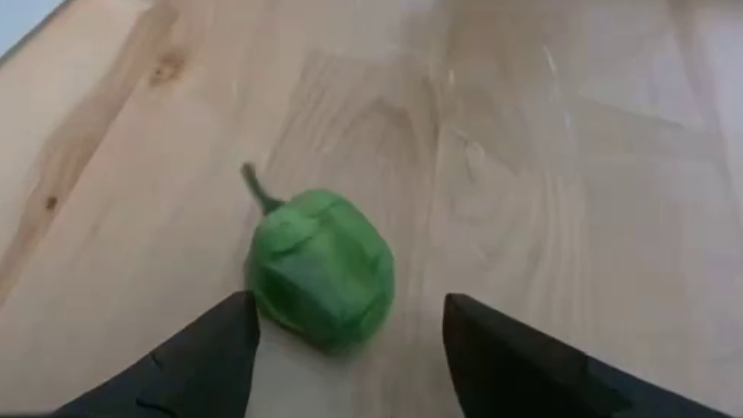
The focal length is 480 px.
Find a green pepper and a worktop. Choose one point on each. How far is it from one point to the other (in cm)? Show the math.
Green pepper: at (321, 267), depth ≈ 10.6 cm
Worktop: at (601, 156), depth ≈ 15.4 cm
Offset in the image plane ≈ 9.7 cm
Depth offset = 15.4 − 10.6 = 4.8 cm
Straight-line distance = √(offset in the image plane² + depth offset²) = √(9.7² + 4.8²) = 10.8 cm
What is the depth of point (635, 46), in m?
0.191
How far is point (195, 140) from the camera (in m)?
0.138
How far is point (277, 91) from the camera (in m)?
0.153
